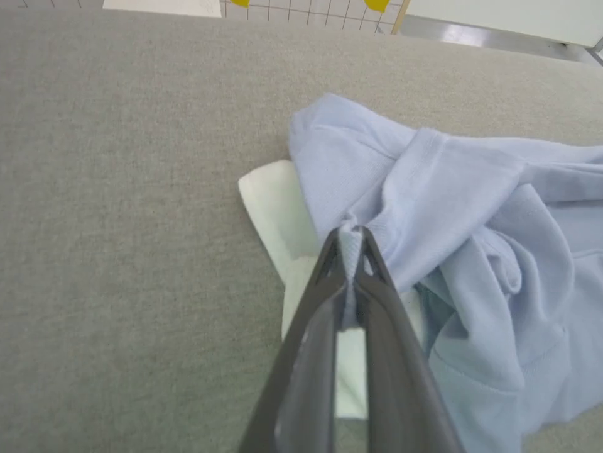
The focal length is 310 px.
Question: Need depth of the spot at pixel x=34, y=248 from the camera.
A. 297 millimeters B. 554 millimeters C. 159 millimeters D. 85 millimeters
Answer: C

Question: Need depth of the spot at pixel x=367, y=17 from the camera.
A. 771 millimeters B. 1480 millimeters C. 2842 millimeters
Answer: A

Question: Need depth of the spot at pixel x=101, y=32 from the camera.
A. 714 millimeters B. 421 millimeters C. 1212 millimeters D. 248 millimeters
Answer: D

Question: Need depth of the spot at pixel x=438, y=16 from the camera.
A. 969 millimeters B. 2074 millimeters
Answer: A

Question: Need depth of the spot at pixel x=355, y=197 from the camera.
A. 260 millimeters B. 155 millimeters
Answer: B

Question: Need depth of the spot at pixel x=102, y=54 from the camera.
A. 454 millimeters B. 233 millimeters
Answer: B

